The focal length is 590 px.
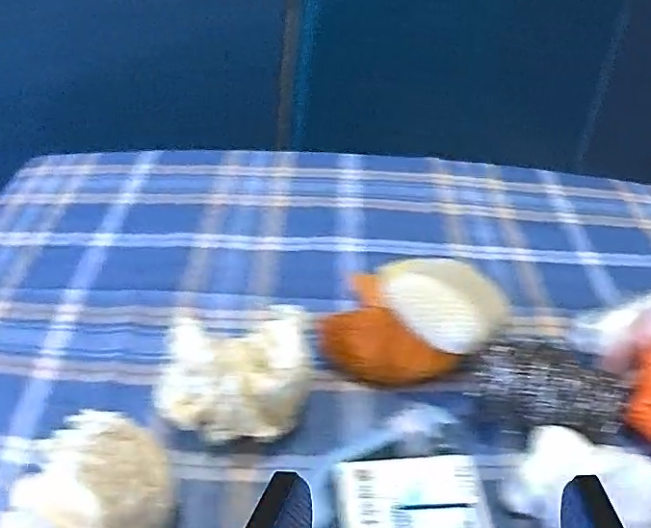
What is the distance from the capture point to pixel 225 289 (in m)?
0.31

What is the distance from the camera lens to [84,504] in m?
0.16

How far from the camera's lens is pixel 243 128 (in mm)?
614

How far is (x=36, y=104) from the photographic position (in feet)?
1.64

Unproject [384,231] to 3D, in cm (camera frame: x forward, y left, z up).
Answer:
(36.4, -3.6, 2.0)

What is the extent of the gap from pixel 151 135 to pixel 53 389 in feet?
1.21

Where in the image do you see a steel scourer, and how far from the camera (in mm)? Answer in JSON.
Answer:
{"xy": [541, 387], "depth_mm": 218}

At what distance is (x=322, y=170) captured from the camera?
0.42m

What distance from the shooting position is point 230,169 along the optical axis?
1.377 ft

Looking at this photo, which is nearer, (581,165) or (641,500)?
(641,500)

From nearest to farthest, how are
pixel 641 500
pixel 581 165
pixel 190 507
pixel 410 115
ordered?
pixel 641 500 < pixel 190 507 < pixel 410 115 < pixel 581 165

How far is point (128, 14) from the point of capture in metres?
0.49

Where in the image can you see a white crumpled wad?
(618,489)

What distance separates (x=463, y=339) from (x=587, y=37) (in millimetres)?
663

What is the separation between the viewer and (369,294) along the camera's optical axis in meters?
0.29

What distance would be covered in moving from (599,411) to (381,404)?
0.309 feet

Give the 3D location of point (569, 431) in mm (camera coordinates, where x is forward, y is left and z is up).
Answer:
(208, -93, -64)

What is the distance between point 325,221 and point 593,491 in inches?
11.29

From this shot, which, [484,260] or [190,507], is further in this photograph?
[484,260]
